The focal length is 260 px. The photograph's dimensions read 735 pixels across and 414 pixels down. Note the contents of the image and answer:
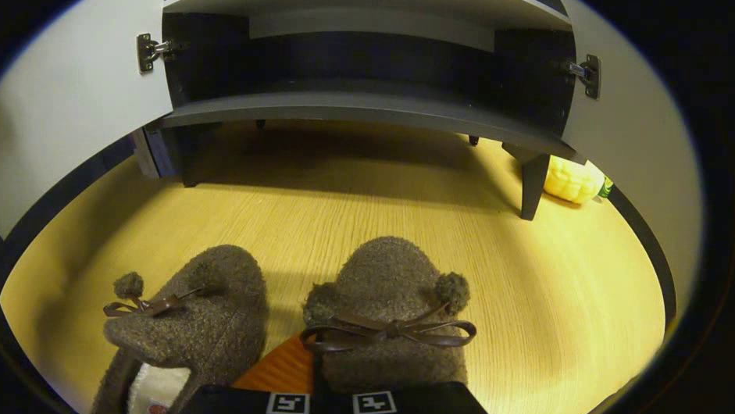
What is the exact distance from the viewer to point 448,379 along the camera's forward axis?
8.0 cm

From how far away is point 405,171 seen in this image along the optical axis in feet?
1.103

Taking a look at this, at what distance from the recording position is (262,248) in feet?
0.669

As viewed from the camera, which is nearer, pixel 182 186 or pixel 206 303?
pixel 206 303

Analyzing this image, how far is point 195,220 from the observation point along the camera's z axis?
8.75 inches

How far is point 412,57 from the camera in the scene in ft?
1.286

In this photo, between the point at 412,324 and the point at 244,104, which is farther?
the point at 244,104

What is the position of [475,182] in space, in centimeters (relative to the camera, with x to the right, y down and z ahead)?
(15.6, -4.1, 33.4)

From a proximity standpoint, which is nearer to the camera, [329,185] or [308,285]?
[308,285]

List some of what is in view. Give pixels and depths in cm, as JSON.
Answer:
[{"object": "wooden floor", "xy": [375, 221], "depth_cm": 24.6}]

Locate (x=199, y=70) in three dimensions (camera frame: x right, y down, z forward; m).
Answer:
(-0.224, -0.227, 0.242)

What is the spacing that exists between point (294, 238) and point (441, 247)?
0.137 meters

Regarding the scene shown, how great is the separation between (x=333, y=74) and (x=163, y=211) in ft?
1.297

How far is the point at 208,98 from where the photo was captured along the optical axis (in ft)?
0.814

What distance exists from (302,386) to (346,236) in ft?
0.526

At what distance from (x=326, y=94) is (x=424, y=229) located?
18.6 centimetres

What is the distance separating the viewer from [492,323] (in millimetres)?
159

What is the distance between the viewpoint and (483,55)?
367mm
